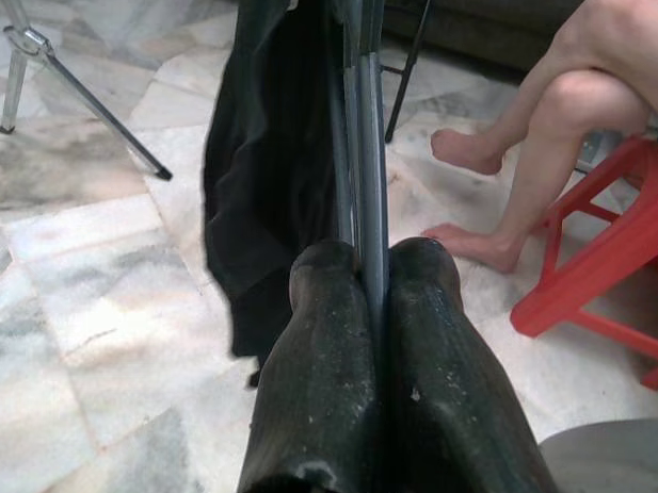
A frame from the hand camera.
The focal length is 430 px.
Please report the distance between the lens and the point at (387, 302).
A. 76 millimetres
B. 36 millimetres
A
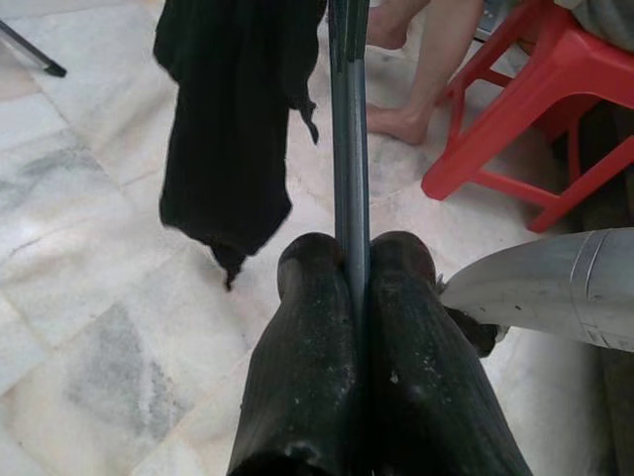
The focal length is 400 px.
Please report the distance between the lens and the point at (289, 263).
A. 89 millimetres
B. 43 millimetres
A
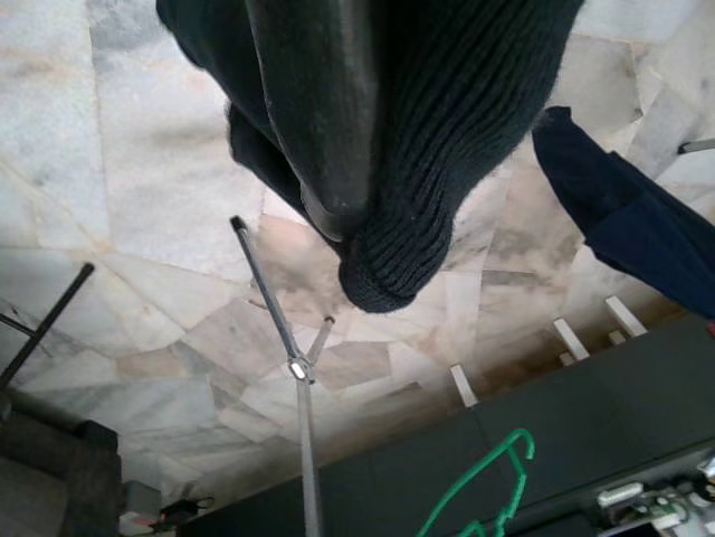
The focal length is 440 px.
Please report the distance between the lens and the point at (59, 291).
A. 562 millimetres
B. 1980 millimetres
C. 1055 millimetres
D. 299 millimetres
C
